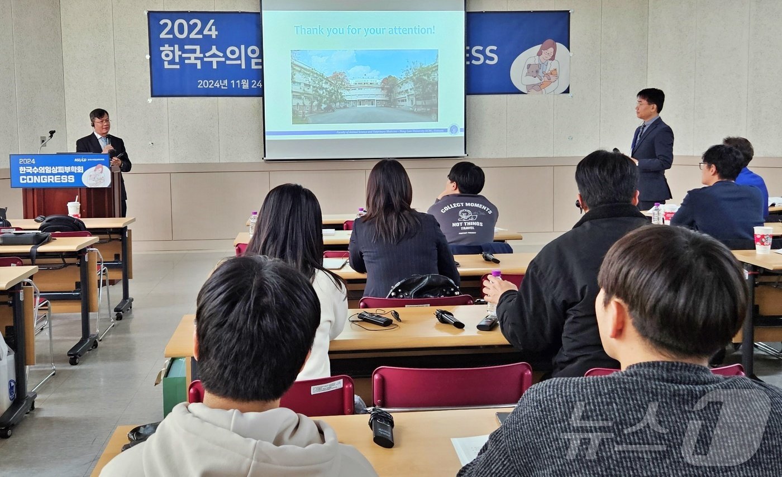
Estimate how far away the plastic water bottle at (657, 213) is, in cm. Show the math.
Edge pixels: (657, 202), (657, 224)
Actual span ≈ 15.7 cm
Span in pixels = 224 - 202 = 22 px
Focal length ≈ 700 px
Depth = focal length * actual span / span in pixels = 700 * 15.7 / 22 = 499.5 cm
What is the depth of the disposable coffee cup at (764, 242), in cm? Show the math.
Edge pixels: (763, 226), (763, 254)
Actual span ≈ 16.2 cm
Span in pixels = 254 - 226 = 28 px
Depth = focal length * actual span / span in pixels = 700 * 16.2 / 28 = 405.0 cm
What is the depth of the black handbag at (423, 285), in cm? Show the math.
Edge pixels: (387, 295), (460, 291)
Actual span ≈ 34.0 cm
Span in pixels = sqrt((460 - 387)^2 + (295 - 291)^2) = 73 px
Depth = focal length * actual span / span in pixels = 700 * 34.0 / 73 = 326.0 cm
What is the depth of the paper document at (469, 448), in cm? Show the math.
Edge pixels: (450, 440), (487, 440)
Actual span ≈ 8.7 cm
Span in pixels = 487 - 450 = 37 px
Depth = focal length * actual span / span in pixels = 700 * 8.7 / 37 = 164.6 cm
